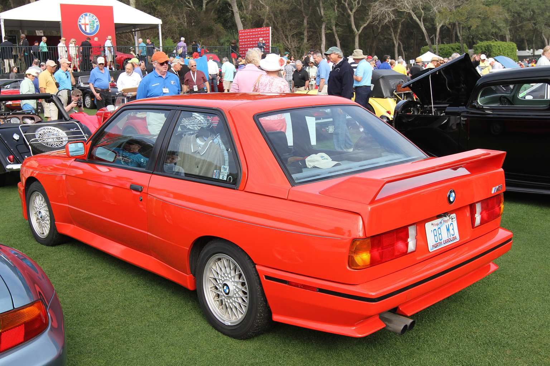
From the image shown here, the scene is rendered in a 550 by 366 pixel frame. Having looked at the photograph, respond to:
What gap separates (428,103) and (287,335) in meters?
5.44

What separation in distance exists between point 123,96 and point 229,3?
36344 mm

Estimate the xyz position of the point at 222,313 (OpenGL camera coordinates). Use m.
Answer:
(-0.35, -0.88, -3.20)

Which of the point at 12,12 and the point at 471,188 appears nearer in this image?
the point at 471,188

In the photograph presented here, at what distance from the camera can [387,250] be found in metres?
2.53

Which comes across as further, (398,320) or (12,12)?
(12,12)

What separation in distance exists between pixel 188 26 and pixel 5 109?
105 ft

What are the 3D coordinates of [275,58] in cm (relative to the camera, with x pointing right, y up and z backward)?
(0, 166, -630)

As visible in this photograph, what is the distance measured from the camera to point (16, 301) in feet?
7.20

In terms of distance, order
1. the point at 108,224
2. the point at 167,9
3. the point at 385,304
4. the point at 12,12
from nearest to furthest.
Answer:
the point at 385,304
the point at 108,224
the point at 12,12
the point at 167,9

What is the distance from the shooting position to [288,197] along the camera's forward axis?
105 inches

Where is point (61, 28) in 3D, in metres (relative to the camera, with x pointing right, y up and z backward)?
(-9.89, 7.20, -21.91)

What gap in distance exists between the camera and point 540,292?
144 inches

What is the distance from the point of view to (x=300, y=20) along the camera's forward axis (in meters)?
56.2

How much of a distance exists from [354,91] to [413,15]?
4331 cm

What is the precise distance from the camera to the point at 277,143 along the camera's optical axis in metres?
2.98

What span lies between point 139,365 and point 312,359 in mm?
1056

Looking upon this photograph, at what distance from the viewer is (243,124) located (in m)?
3.05

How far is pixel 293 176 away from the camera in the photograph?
2.82 meters

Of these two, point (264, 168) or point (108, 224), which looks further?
point (108, 224)

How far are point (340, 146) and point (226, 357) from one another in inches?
62.8

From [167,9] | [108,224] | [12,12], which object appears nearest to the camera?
[108,224]

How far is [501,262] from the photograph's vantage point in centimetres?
425
